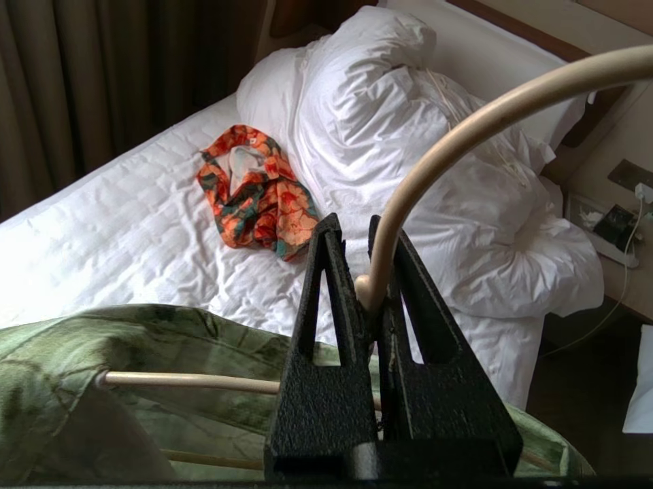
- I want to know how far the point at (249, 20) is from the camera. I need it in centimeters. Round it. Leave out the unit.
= 195
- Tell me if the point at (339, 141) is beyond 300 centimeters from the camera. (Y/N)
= N
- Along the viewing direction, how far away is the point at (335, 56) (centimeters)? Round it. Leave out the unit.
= 109
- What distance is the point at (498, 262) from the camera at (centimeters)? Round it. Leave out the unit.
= 107
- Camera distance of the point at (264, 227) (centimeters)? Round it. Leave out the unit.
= 104
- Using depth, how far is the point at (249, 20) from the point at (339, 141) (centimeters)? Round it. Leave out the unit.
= 125
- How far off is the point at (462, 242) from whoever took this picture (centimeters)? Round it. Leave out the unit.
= 102
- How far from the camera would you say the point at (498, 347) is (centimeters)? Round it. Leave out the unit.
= 106
